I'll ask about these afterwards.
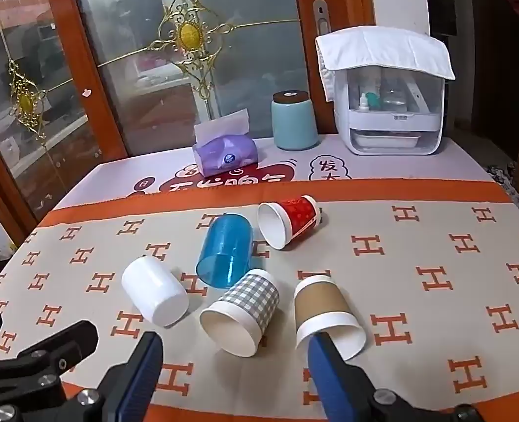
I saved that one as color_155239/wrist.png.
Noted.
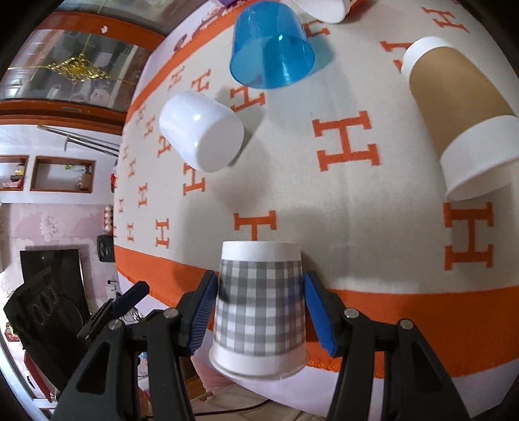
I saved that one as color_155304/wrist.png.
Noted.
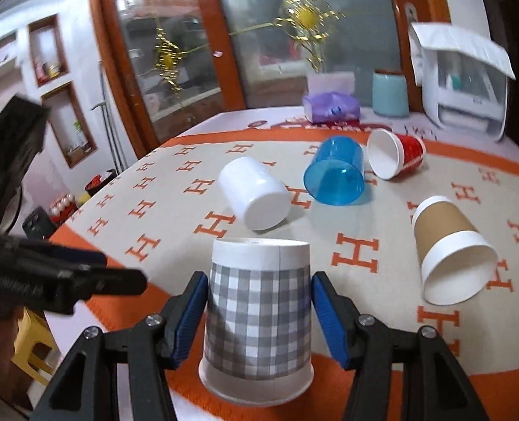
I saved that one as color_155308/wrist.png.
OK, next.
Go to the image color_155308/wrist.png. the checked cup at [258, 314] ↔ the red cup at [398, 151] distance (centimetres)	27
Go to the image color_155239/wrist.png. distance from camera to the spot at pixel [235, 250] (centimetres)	39
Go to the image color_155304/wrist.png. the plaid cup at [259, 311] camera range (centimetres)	10
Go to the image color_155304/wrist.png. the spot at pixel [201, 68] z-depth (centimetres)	23
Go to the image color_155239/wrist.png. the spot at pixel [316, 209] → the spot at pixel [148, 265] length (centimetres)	26
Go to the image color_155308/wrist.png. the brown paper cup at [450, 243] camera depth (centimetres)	11
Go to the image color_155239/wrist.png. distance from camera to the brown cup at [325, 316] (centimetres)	27
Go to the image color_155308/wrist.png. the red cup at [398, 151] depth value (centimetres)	25
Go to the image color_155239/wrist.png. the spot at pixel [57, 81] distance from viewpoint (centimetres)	82
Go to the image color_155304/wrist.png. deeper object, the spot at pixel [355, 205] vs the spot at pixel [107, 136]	spot at pixel [107, 136]
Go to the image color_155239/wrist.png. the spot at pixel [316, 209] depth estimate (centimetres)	46
